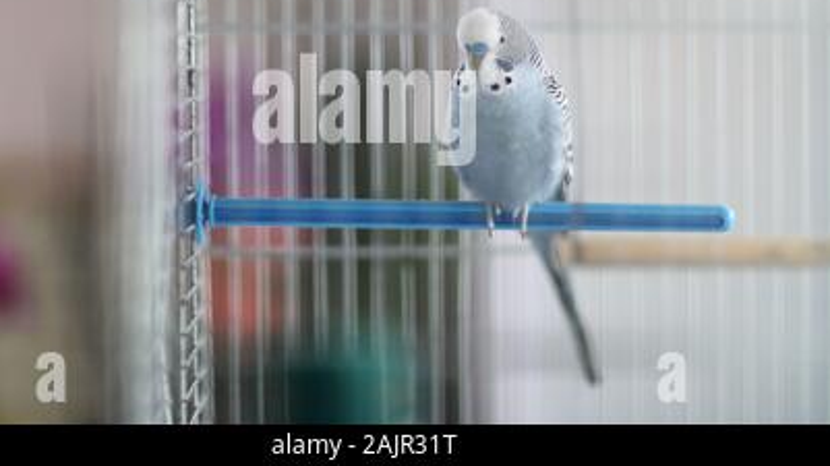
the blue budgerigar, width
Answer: 5.3 centimetres
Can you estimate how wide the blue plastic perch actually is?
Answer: 1.1 centimetres
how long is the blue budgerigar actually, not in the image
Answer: 17.3 centimetres
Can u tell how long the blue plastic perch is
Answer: 22.7 centimetres
